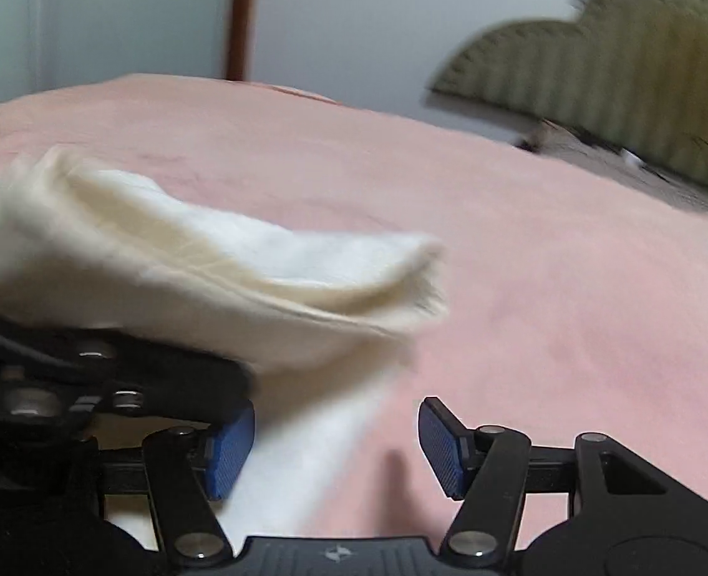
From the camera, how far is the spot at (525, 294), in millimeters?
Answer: The depth is 339 mm.
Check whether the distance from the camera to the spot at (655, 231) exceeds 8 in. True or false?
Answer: True.
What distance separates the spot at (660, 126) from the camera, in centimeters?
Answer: 116.7 cm from the camera.
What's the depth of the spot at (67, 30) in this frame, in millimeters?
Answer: I'd estimate 960 mm.
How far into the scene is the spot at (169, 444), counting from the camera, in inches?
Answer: Looks like 3.3 in.
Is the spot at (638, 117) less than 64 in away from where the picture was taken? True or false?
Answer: True.
